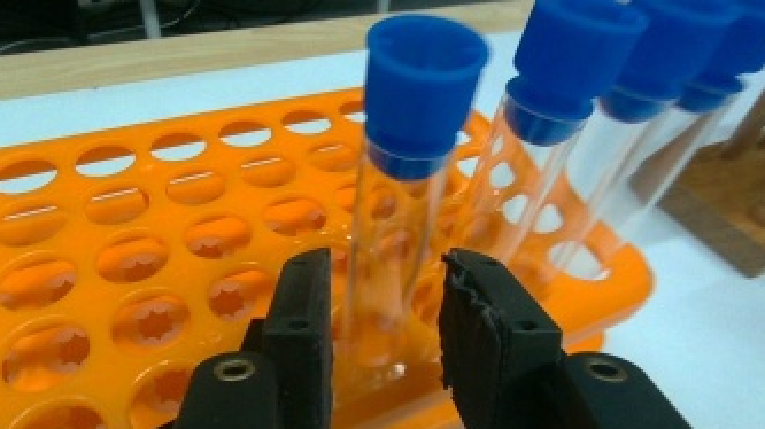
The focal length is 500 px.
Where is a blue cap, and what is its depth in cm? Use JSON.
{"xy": [428, 51], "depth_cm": 6.8}
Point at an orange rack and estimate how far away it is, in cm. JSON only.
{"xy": [70, 258], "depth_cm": 12.8}
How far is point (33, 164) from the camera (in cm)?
15.2
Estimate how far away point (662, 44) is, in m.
0.079
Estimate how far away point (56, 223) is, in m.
0.138
